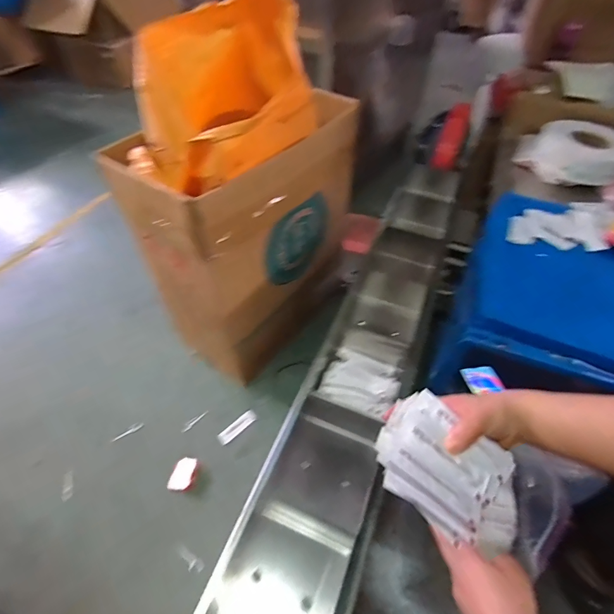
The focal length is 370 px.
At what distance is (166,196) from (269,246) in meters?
0.258

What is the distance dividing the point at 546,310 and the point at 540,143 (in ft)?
1.415

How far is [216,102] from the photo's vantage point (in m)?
0.791

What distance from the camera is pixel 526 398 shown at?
0.393 meters

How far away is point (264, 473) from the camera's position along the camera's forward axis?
0.560 meters

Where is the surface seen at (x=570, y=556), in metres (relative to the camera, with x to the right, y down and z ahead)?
(0.489, 0.463, 0.682)

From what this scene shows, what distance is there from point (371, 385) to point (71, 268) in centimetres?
140.8

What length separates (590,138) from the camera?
962 mm

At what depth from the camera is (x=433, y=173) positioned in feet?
3.830

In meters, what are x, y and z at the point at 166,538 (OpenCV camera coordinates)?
(-0.287, 0.475, 0.753)

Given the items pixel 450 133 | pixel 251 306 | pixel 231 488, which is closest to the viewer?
pixel 231 488

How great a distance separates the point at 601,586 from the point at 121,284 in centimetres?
163.7

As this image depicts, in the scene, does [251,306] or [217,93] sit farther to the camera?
[251,306]

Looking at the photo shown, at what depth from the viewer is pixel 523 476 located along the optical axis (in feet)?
1.778

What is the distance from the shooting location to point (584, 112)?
108.5cm

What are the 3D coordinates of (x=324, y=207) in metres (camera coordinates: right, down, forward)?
(0.041, -0.233, 0.864)

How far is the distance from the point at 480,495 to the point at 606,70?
135.4 centimetres

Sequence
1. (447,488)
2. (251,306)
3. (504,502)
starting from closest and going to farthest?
1. (447,488)
2. (504,502)
3. (251,306)

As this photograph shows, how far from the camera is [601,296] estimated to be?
2.475ft

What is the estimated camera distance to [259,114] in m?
0.564

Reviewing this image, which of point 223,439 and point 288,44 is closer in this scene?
point 288,44

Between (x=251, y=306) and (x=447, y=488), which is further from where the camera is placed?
(x=251, y=306)

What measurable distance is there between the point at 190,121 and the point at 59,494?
0.879 m
